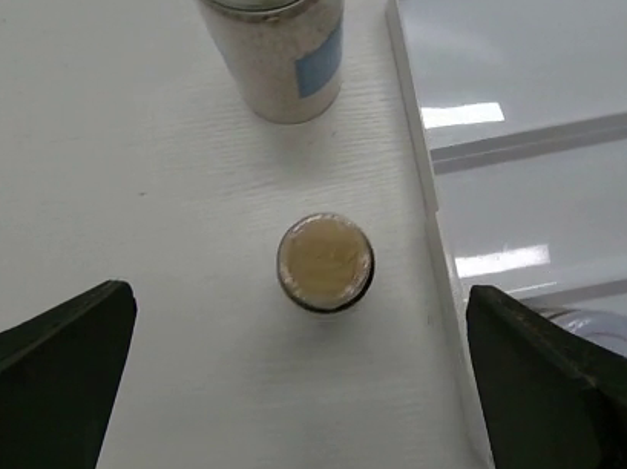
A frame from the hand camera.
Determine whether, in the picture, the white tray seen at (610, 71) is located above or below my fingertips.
above
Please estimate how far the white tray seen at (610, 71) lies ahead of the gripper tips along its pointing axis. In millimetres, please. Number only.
196
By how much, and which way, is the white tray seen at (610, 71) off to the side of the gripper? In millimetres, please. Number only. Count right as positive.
165
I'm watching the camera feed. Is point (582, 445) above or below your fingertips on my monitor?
below
